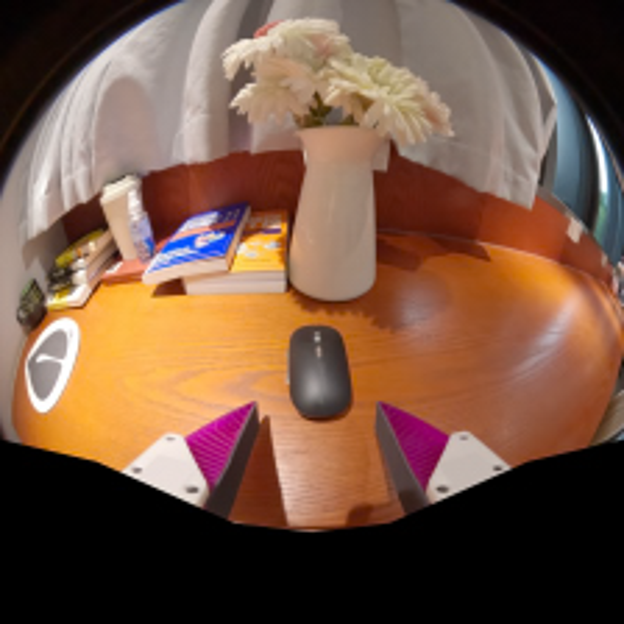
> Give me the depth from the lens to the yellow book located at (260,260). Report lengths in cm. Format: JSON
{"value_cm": 33.1}
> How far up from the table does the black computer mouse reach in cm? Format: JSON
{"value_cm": 3.0}
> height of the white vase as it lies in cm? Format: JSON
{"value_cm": 21.2}
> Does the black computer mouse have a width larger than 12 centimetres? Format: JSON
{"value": false}
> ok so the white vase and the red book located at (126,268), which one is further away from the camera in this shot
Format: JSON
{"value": "red book"}
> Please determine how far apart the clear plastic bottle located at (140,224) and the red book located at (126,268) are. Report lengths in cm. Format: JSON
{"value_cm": 9.9}
